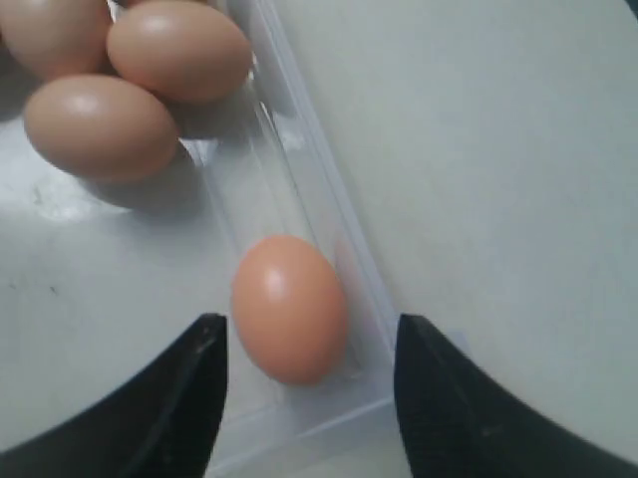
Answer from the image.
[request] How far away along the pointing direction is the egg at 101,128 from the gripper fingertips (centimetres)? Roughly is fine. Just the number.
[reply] 8
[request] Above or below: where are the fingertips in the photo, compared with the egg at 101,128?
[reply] below
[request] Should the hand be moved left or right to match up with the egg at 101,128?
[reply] left
